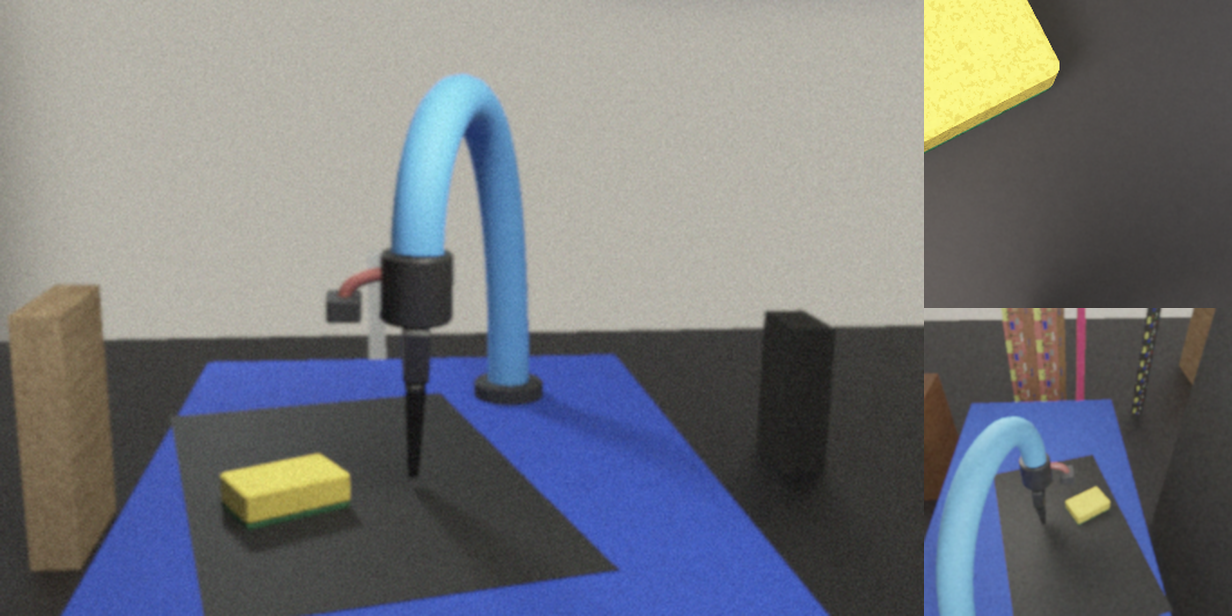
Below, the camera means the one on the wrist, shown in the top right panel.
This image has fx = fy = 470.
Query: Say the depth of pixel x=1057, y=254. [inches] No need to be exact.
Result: 7 inches
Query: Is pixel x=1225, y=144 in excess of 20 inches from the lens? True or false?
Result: false
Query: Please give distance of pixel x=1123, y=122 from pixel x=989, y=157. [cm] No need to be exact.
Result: 5 centimeters
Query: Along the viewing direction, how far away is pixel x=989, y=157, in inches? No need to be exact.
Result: 7 inches
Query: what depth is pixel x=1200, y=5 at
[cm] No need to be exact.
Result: 18 centimeters
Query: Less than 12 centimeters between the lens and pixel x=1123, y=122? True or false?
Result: false
